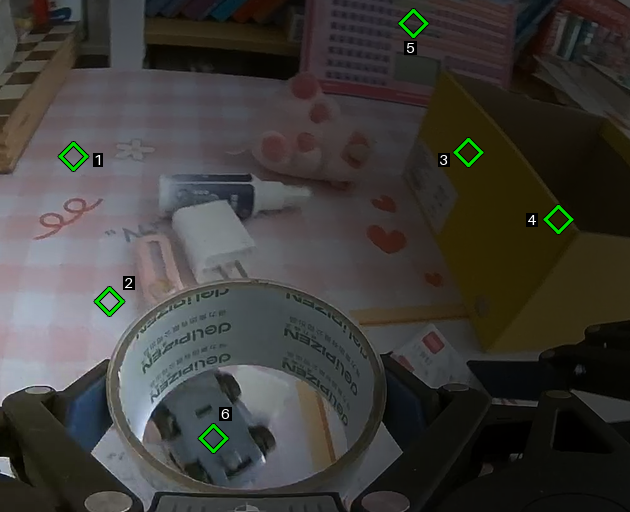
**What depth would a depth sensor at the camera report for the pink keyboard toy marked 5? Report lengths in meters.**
The pink keyboard toy marked 5 sits about 0.561 m away.

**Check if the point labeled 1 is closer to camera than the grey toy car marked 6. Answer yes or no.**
No

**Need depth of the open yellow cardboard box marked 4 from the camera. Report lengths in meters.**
Roughly 0.256 m from the viewpoint.

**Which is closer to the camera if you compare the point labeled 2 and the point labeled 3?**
The point labeled 2, it seems.

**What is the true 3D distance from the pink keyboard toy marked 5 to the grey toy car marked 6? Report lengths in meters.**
That's roughly 0.559 m.

